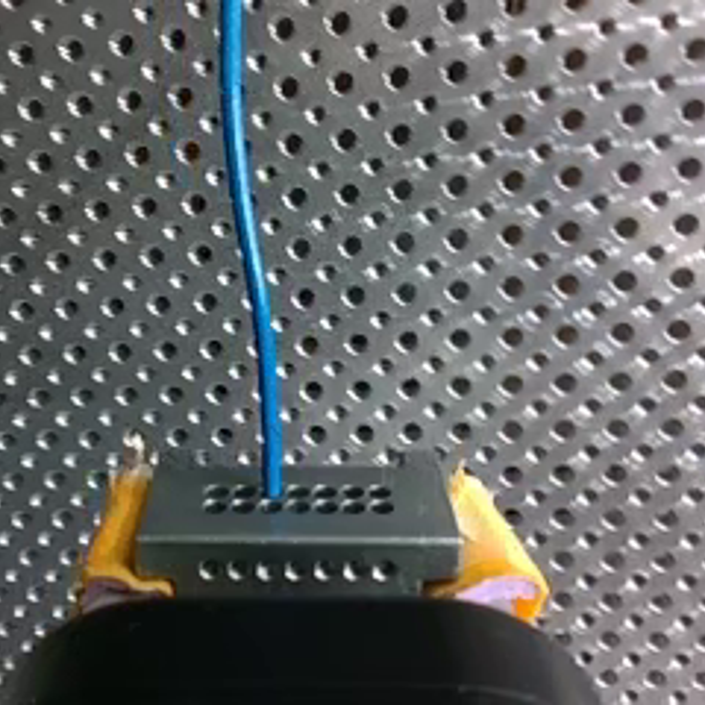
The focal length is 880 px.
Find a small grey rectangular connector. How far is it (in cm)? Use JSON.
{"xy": [356, 533], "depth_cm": 11.0}
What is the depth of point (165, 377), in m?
0.373
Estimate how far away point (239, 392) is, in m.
0.370
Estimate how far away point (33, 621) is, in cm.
43.0
